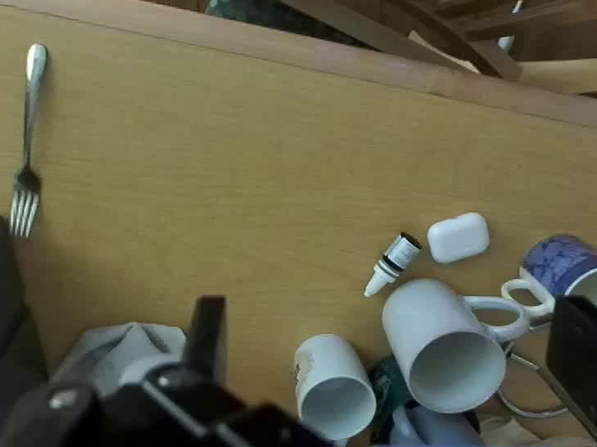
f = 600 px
After turning this image a quarter turn counterclockwise, is the blue-patterned mug located at (563, 264) below or above the smaller white mug located at (327, 363)?
Options: above | below
Answer:
above
Measuring how far the large white mug located at (428, 325) is from the blue-patterned mug located at (563, 264), with the tape's end hooked on the large white mug located at (428, 325), which way does the tape run across the photo: right or left?
Options: left | right
Answer:
right
If the wrist turned the camera away from the small white bottle located at (398, 256), would it be turning right or left?
Options: left | right
Answer:
left
When shrinking the frame from the right edge only, which survives the crop longest, the large white mug located at (428, 325) or the smaller white mug located at (327, 363)?
Options: the large white mug | the smaller white mug
Answer:
the smaller white mug
